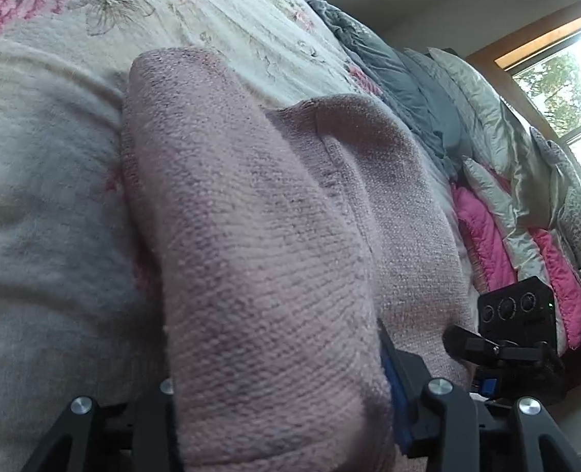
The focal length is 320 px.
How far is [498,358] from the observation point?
0.549ft

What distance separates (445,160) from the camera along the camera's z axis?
857mm

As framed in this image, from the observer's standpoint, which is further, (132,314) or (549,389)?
(549,389)

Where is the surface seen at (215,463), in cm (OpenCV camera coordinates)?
(-1.6, 4.6, 5.1)

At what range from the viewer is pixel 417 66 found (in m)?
1.049

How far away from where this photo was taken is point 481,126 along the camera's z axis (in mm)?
910

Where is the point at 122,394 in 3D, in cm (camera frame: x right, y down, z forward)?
(-4.4, 4.0, 6.6)

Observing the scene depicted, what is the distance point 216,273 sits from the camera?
0.068 metres

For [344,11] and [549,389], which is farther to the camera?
[344,11]

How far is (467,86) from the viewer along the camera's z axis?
0.959 meters

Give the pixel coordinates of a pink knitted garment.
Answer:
[272, 284]

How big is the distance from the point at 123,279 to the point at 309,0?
115.8cm

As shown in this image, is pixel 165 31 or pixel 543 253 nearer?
pixel 165 31

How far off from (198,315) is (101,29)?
4.93 inches

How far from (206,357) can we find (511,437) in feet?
0.268

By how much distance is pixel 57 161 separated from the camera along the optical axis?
6.7 centimetres

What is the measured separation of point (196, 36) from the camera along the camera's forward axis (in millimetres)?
169

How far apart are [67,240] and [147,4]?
151mm
